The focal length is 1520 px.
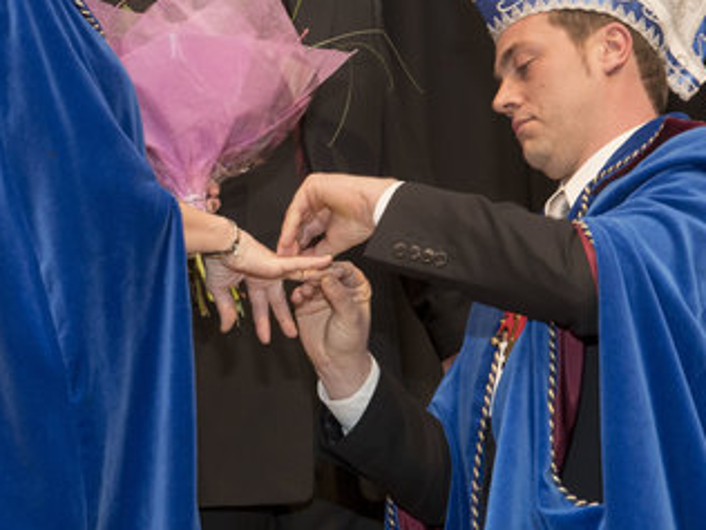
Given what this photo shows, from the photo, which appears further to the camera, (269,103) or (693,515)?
(269,103)

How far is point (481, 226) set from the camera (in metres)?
1.85

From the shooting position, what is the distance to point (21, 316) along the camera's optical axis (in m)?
1.77

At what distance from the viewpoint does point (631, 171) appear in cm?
204

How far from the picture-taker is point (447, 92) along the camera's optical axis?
11.6 ft

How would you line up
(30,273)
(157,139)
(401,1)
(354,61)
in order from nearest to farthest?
(30,273) → (157,139) → (354,61) → (401,1)

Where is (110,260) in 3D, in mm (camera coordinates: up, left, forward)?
(5, 298, 1856)

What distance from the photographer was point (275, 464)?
8.03ft

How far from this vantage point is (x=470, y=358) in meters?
2.29

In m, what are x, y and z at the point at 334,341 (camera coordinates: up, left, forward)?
(-0.11, 0.03, 2.22)

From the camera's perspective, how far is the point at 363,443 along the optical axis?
7.17 feet

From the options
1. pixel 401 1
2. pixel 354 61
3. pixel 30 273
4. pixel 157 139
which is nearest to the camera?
pixel 30 273

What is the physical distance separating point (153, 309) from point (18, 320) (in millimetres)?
187

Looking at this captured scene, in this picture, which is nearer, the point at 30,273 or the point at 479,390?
the point at 30,273

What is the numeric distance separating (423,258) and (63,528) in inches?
20.9

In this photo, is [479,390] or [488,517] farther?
[479,390]

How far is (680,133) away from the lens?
80.9 inches

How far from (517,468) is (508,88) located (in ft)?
2.03

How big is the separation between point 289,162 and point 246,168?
29 cm

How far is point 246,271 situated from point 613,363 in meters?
0.55

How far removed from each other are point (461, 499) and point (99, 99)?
76cm

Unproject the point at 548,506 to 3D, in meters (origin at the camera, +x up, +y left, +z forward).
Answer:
(-0.29, -0.23, 1.82)

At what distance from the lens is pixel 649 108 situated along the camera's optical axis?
2201 mm
